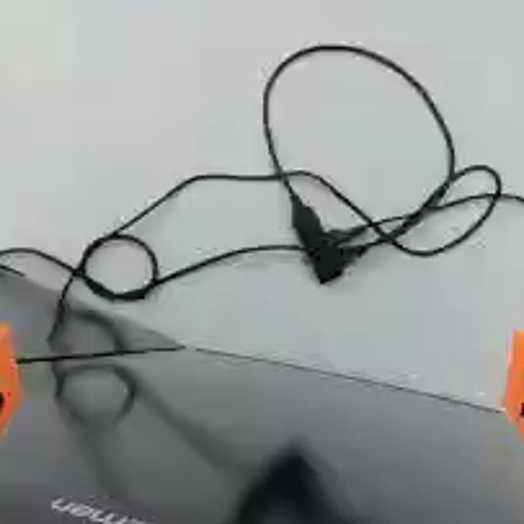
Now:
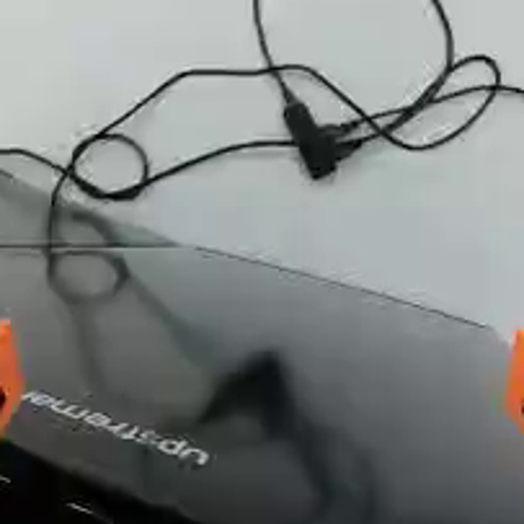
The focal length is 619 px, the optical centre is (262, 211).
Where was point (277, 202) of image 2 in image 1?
[286, 305]
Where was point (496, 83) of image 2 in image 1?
[498, 192]
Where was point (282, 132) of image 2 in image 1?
[291, 237]
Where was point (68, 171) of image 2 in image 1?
[78, 271]
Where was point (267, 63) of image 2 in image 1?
[276, 169]
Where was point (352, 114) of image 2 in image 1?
[358, 220]
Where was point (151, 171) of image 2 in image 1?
[160, 272]
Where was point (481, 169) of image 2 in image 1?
[486, 276]
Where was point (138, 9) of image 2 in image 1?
[153, 116]
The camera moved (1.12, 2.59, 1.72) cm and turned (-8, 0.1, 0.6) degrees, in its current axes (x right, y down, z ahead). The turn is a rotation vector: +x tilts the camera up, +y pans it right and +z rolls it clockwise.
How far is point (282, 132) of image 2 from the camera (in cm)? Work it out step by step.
In image 1: (291, 237)
Lens distortion: small
Corrected for the turn = (291, 237) rotated by (8, -0.1, -0.6) degrees = (290, 150)
Shift in y = 150 - 132 = 18 px
Pixels from centre = 150 - 211 = -61 px
Depth = (focal length * move down - pixels from centre * move ahead) / shift = (619 * 2.59 - (-61) * 1.72) / 18 = (1603.21 - (-104.92)) / 18 = 1708.13 / 18 = 94.9 cm
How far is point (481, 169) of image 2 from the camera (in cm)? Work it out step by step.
In image 1: (486, 276)
Lens distortion: small
Corrected for the turn = (486, 276) rotated by (8, -0.1, -0.6) degrees = (484, 187)
Shift in y = 187 - 169 = 18 px
Pixels from centre = 187 - 211 = -24 px
Depth = (focal length * move down - pixels from centre * move ahead) / shift = (619 * 2.59 - (-24) * 1.72) / 18 = (1603.21 - (-41.28)) / 18 = 1644.49 / 18 = 91.4 cm
